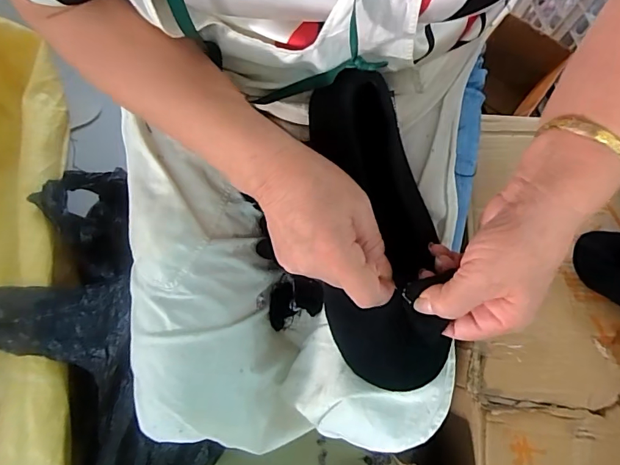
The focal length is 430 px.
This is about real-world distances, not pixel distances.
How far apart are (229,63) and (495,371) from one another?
0.444 m

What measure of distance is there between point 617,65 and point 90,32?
343 mm

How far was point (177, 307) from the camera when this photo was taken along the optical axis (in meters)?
0.362

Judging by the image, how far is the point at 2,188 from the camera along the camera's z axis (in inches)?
29.17

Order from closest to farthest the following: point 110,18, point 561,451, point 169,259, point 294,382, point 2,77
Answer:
point 110,18, point 169,259, point 294,382, point 561,451, point 2,77

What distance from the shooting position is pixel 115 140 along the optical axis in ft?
2.942

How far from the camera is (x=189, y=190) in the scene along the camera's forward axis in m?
0.382

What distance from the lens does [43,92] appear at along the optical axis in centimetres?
62.0

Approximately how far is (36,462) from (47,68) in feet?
1.719

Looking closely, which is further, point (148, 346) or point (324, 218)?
point (148, 346)

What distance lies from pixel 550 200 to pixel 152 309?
0.311 metres

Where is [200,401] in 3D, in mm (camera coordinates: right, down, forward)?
(-89, 137, 352)

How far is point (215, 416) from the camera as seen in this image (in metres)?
0.356

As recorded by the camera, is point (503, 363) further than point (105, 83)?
Yes

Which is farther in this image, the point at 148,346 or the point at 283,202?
the point at 148,346

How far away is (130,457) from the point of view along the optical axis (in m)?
0.428

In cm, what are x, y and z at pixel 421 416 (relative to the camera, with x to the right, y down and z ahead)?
(8.7, 14.3, 33.8)

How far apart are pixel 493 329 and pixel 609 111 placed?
0.152m

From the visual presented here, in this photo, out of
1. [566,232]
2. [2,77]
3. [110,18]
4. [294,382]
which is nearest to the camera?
[566,232]

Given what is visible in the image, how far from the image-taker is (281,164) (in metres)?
0.296

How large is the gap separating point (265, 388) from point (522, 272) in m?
0.256

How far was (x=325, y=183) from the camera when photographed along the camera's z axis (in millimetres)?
295

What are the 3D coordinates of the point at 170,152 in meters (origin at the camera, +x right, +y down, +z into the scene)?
(-0.126, -0.073, 0.393)
